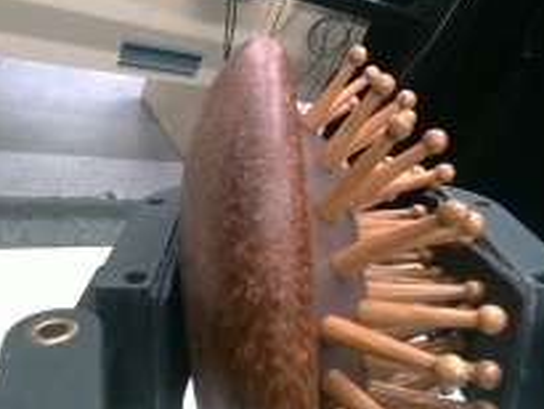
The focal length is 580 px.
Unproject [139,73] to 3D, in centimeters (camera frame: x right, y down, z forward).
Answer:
(-33.2, -32.7, 142.3)

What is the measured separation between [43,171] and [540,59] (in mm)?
1247

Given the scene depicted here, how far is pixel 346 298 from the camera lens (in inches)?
3.58

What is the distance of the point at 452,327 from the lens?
88 mm

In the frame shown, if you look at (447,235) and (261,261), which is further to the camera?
(447,235)

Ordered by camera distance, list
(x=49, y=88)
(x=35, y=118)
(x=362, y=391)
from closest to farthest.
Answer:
(x=362, y=391), (x=35, y=118), (x=49, y=88)

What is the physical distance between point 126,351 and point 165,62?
56.19 inches

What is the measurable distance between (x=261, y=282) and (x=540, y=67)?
1.423 meters

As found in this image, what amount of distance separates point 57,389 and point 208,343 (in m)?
0.019

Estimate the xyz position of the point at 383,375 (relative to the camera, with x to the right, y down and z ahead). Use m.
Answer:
(0.017, 0.027, 0.090)

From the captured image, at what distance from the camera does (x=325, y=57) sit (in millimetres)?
1628

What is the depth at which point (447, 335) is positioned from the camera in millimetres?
91

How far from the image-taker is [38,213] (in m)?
1.363

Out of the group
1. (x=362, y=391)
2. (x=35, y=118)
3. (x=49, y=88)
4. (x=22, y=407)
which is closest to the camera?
(x=22, y=407)

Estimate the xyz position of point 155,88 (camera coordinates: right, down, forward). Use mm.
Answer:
(-406, -400, 1982)

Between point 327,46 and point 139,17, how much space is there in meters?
0.545

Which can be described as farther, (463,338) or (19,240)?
(19,240)

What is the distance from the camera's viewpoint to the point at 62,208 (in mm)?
1412

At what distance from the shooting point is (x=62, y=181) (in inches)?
58.90

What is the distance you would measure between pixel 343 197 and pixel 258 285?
0.037 metres

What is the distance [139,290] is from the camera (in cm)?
7.8

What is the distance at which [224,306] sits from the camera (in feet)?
0.229

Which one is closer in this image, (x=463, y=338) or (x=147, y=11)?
(x=463, y=338)
